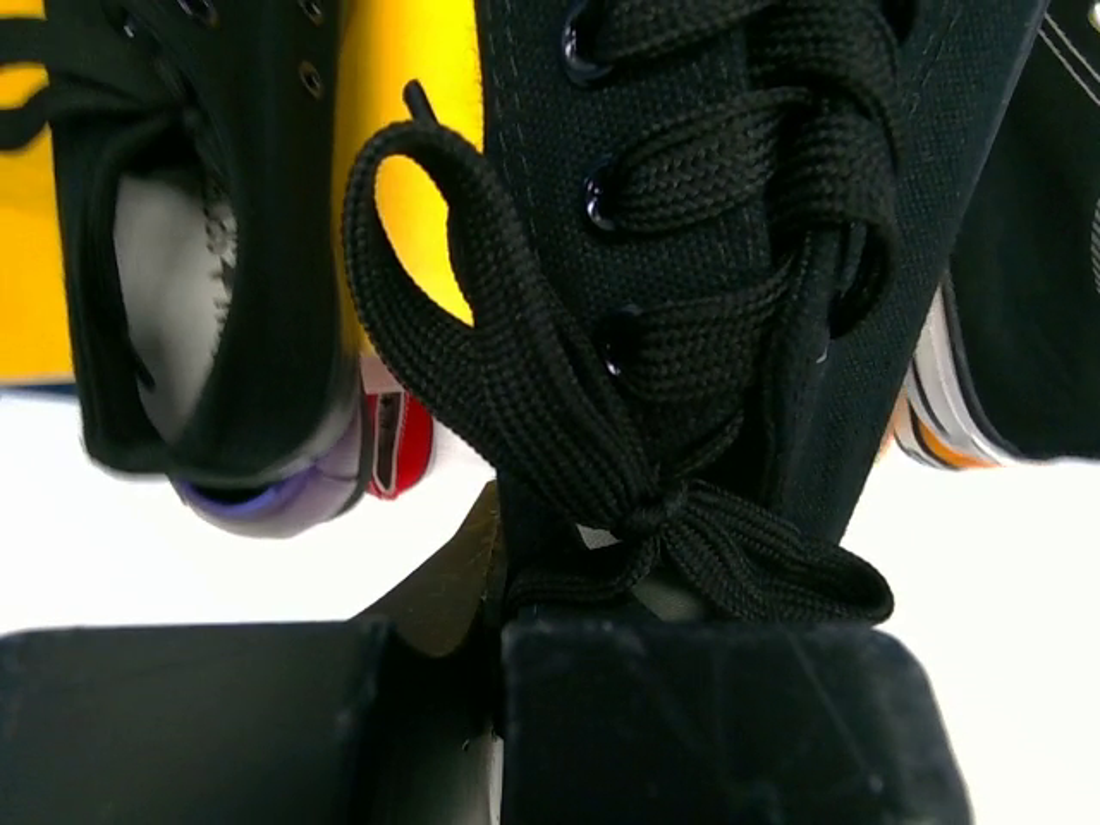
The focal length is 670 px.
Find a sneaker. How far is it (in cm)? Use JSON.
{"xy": [1002, 382], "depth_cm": 19.9}
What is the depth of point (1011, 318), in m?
0.19
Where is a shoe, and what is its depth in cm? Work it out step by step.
Position in the image: (666, 250)
Edges: (356, 300), (866, 311)
Span in the image = sqrt((866 - 356)^2 + (311 - 300)^2) = 510 px
Actual span ≈ 5.7 cm
Distance from the camera = focal length * actual span / span in the image = 670 * 5.7 / 510 = 7.5 cm
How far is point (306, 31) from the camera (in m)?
0.17
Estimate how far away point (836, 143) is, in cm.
6.6
